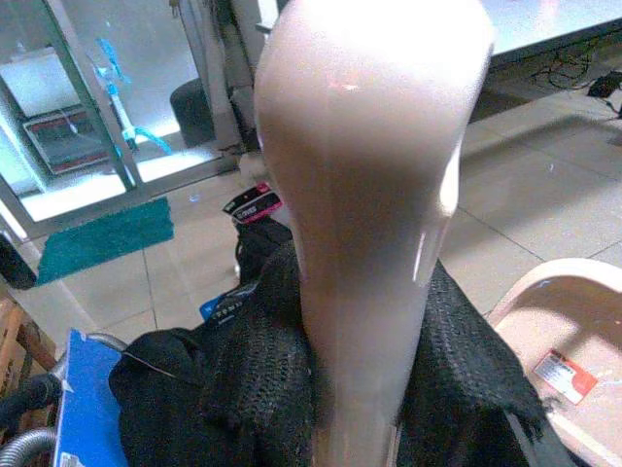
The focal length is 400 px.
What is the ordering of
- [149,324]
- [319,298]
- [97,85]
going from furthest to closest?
[97,85], [149,324], [319,298]

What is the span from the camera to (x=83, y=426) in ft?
1.753

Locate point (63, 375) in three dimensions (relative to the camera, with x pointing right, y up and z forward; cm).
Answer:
(-39.4, -22.0, 62.2)

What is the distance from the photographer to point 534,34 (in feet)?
1.776

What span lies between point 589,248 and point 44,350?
1304 millimetres

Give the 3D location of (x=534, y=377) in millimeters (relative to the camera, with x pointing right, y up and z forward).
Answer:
(301, -196, 542)

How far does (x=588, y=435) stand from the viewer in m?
0.491

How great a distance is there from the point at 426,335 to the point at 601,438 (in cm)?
58.7

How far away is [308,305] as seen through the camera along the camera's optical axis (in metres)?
0.063

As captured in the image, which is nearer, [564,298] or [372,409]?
[372,409]

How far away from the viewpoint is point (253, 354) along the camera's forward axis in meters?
0.058

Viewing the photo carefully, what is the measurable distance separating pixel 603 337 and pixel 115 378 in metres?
0.695

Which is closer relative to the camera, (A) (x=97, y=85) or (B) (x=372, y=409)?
(B) (x=372, y=409)

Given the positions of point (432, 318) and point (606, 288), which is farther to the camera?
point (606, 288)

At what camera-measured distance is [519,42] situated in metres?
0.521

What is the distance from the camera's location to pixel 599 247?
1.057m

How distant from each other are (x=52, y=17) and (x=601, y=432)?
174.1 cm

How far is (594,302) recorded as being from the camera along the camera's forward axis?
0.499 metres

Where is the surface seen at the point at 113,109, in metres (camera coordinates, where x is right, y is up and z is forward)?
(-0.776, 0.483, 1.527)

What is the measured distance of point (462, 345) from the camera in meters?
0.059

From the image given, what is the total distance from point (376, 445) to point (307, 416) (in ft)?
0.066

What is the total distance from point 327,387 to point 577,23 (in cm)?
68.7

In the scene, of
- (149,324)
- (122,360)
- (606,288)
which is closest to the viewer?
(606,288)
